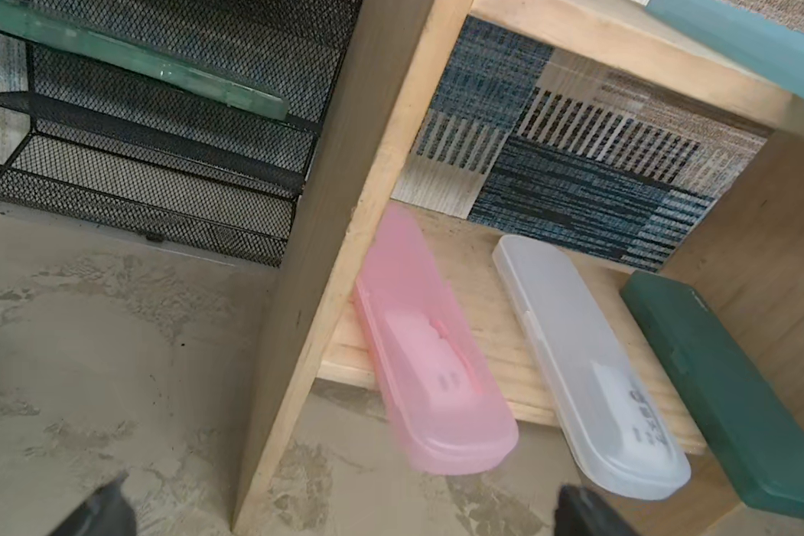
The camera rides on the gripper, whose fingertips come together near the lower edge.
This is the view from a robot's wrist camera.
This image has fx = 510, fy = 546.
how much further does the gripper need to advance to be level with the opaque dark green case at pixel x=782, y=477
Use mm. A rough figure will do. Return JSON.
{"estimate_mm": 162}
Should the hand be moved left or right to match up with the opaque dark green case? Return JSON.
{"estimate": "right"}
